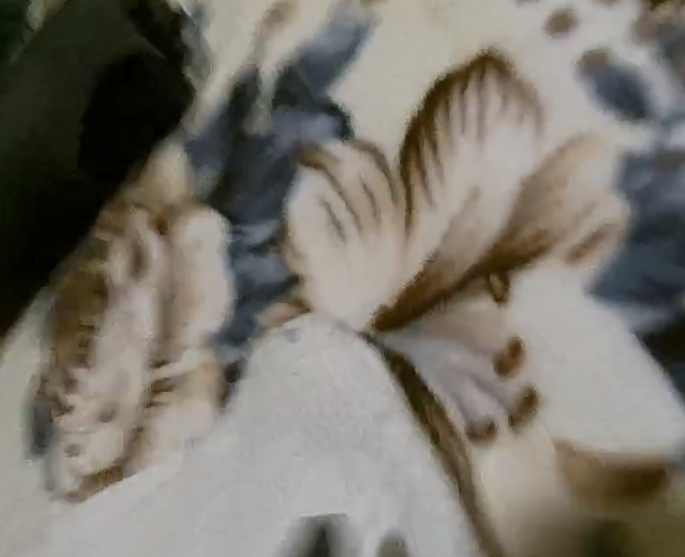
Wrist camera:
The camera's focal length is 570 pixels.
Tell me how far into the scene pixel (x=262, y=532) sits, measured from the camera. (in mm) ~197 mm
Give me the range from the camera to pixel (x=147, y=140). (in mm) ~314 mm
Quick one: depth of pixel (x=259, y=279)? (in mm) ~243 mm
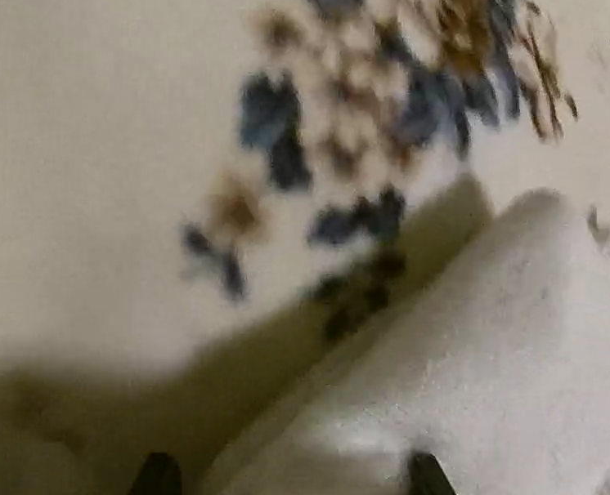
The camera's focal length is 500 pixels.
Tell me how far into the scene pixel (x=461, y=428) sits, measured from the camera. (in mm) ~120 mm
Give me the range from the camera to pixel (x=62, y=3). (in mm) ~103 mm
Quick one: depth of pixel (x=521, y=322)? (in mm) ~133 mm
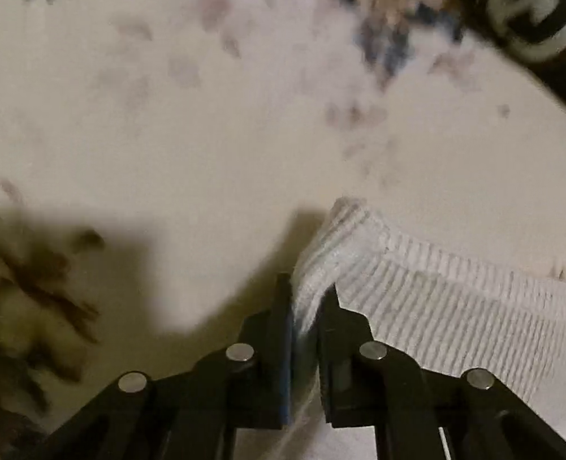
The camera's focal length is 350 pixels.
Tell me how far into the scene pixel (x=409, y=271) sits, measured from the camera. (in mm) ~141 mm
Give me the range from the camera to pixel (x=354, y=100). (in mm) ~155 mm
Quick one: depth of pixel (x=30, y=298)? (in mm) ~112 mm
